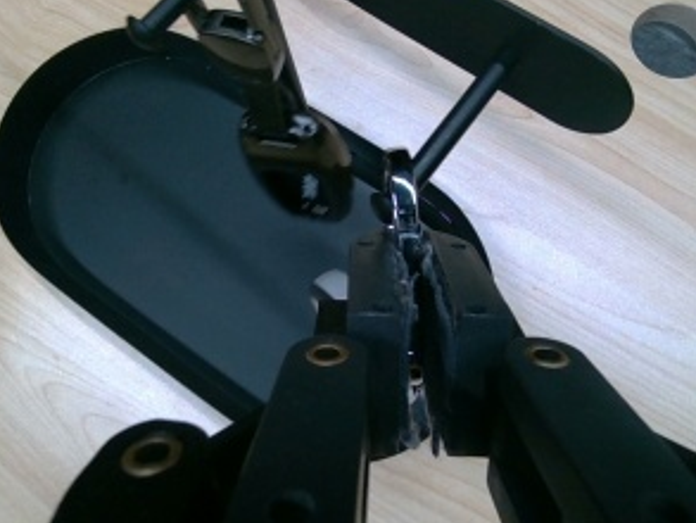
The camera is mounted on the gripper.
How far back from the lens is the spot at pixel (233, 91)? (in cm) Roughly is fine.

31 centimeters

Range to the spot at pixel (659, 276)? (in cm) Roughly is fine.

27 centimeters

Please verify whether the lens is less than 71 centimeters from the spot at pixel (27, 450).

Yes

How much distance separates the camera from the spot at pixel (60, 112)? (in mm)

319 millimeters

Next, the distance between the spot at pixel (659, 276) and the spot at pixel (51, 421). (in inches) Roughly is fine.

13 inches

